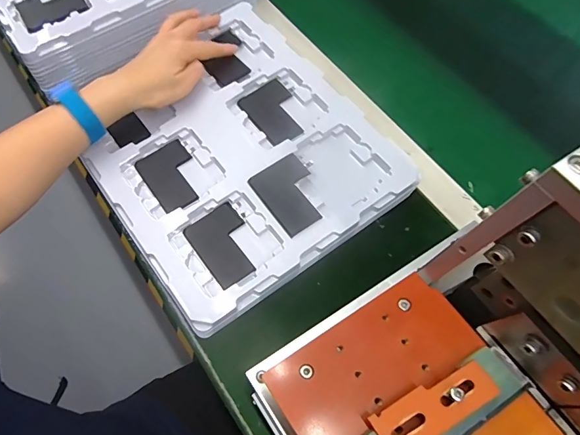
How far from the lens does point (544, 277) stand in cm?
22.0

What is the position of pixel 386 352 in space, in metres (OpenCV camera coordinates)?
(0.065, 0.094, 0.274)

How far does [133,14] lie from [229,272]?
33.6 cm

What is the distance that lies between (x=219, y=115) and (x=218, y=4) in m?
0.184

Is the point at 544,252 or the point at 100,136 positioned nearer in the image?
the point at 544,252

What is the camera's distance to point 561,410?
26.0 centimetres

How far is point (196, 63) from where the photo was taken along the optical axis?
429 mm

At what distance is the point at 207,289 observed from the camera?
35.6 centimetres

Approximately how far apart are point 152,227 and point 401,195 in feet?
0.845

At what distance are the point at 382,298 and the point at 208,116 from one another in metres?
0.280

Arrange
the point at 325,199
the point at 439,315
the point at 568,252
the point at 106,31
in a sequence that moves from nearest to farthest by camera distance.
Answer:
the point at 568,252
the point at 439,315
the point at 325,199
the point at 106,31

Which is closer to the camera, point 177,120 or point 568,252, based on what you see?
point 568,252

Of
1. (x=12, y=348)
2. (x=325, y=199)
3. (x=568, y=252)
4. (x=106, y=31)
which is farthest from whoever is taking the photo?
(x=12, y=348)

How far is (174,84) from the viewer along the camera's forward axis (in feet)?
1.355

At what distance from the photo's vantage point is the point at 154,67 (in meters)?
0.401

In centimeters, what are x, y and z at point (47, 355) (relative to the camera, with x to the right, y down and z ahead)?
(-53.1, 30.3, 76.7)

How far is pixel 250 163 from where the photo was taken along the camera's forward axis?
41.7 centimetres

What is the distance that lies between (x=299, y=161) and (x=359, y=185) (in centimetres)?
6.7

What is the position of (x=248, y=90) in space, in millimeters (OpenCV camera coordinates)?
(-51, -146, 465)

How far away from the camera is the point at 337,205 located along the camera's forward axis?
16.18 inches

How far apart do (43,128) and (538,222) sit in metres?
0.379

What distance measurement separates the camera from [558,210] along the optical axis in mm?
193

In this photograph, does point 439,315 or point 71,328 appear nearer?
point 439,315
